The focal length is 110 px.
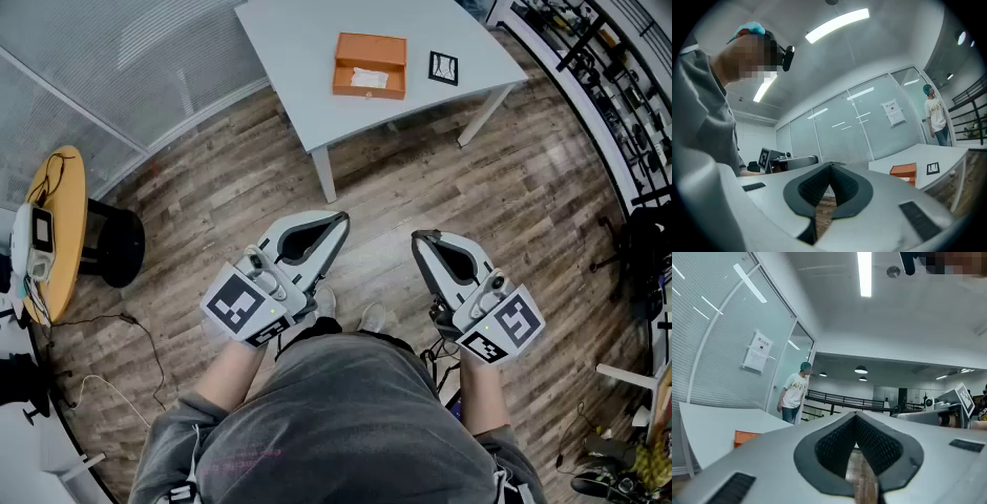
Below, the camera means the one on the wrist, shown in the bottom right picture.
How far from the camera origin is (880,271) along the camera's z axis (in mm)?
1295

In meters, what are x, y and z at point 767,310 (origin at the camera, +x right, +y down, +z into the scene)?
(-0.894, -0.860, 1.266)

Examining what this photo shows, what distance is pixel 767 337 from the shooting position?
1.425 meters

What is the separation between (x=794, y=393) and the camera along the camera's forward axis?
202.6 centimetres

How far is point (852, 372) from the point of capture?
5.121m

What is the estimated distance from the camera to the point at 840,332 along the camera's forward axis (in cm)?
271.2

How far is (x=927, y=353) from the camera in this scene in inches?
75.89

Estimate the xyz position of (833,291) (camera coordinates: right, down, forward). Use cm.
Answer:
(0.5, -214.9, 219.8)

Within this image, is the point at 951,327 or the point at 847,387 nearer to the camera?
the point at 951,327

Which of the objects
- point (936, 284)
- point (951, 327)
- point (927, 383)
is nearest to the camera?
point (936, 284)

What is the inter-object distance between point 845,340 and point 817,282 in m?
1.615

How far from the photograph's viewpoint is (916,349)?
203.9 cm

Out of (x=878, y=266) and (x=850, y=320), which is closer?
(x=878, y=266)

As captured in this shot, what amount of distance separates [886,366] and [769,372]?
4734mm

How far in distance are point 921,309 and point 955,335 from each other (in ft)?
4.502

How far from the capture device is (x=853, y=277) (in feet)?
5.477

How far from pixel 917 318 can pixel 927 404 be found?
335.6 centimetres

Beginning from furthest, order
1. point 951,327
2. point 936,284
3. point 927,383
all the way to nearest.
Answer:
point 927,383 → point 951,327 → point 936,284

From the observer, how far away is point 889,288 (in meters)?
1.673

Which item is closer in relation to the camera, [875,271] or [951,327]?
[875,271]

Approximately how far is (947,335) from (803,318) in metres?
3.802

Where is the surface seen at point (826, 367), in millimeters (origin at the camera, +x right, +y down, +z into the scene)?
(-152, -499, 5542)

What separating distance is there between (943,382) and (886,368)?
347.4cm
